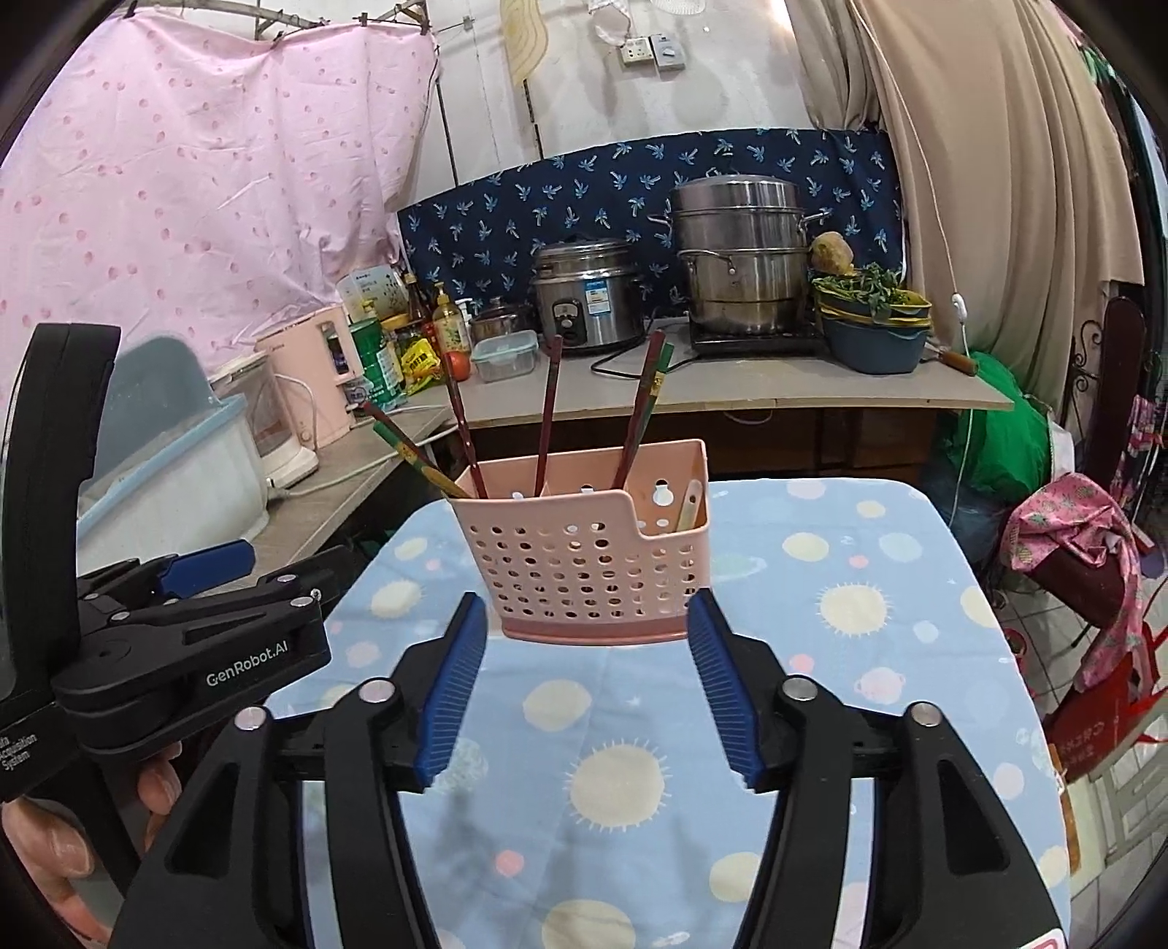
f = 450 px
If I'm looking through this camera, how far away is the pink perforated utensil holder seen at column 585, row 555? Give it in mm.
317 mm
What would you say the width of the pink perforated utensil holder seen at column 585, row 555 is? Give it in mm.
178 mm
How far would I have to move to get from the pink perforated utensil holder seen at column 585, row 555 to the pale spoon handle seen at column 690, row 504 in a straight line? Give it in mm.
92 mm
